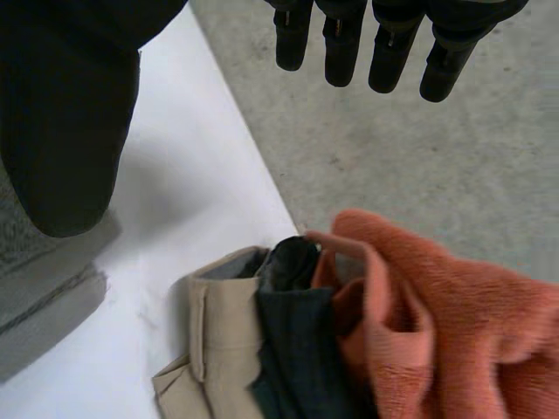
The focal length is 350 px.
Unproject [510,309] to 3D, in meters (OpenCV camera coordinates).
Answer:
(0.089, 0.039, 0.130)

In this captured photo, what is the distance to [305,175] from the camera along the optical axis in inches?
22.16

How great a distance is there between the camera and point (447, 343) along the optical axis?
0.14 m

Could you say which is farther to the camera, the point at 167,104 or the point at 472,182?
the point at 472,182

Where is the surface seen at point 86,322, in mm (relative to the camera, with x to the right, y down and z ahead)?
(-96, 59, 173)

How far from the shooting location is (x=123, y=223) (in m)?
0.22

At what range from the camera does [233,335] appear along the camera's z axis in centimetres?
19.0

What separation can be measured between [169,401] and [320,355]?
0.290 feet

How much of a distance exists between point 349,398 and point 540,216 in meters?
0.49

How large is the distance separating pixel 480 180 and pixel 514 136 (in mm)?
73

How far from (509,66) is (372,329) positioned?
0.48m

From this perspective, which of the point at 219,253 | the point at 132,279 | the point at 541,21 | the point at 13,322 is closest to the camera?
the point at 13,322

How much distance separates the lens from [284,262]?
291 mm

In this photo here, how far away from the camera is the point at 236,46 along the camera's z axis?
1.738ft

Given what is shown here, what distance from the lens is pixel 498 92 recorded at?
1.548 ft

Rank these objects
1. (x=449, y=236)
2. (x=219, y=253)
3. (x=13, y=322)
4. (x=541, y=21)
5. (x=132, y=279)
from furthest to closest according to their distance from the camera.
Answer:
(x=449, y=236) > (x=541, y=21) > (x=219, y=253) > (x=132, y=279) > (x=13, y=322)

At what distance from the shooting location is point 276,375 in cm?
18.4

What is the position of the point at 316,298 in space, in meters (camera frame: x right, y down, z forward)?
(0.021, 0.048, 0.178)

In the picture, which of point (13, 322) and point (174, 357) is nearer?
point (13, 322)

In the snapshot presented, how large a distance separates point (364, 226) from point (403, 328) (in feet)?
0.33

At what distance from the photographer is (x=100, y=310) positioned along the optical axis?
0.599 ft

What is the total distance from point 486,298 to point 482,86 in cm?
44.2

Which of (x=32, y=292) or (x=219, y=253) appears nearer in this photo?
(x=32, y=292)
